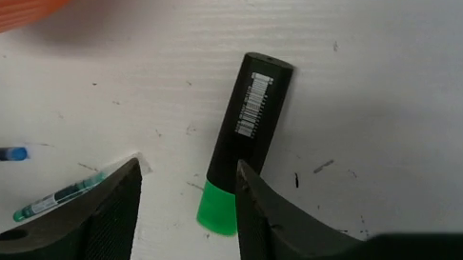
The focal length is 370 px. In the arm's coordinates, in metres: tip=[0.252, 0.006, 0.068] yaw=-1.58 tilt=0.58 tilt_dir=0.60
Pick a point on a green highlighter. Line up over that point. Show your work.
Green highlighter: at (254, 107)
Where the gripper would land: (223, 122)
Gap right in the image ≈ 0.016 m
Gap up in the image ≈ 0.011 m
Image right, in the arm's axes = (cos(yaw), sin(yaw)) = (cos(-1.58), sin(-1.58)) = (-0.009, -1.000)
Image up, in the arm's axes = (-sin(yaw), cos(yaw)) = (1.000, -0.009)
Move = gap right * image right + gap up * image up = 0.016 * (-0.009, -1.000) + 0.011 * (1.000, -0.009) = (0.011, -0.016) m
Target = tip + move = (0.252, 0.006) + (0.011, -0.016) = (0.263, -0.010) m
Length of the move = sqrt(0.011^2 + (-0.016)^2) = 0.019 m
Lined up before the move (within 0.02 m)? 0.019 < 0.02, so yes
